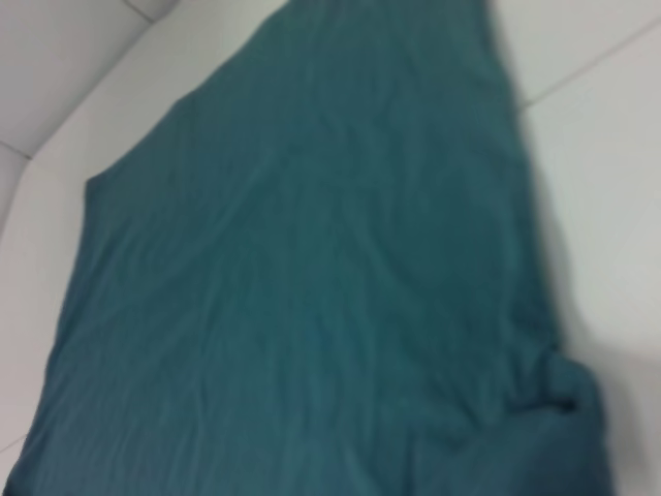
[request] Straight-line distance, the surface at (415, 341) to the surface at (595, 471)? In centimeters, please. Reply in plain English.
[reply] ~10.6 centimeters
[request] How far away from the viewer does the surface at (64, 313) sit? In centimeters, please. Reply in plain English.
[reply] 66.1 centimeters or so.
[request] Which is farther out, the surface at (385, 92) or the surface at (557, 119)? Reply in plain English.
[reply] The surface at (385, 92) is further.
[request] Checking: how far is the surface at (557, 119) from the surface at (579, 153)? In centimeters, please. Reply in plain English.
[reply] It's about 2.8 centimeters.
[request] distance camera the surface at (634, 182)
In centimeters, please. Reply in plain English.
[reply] Maybe 27.1 centimeters.
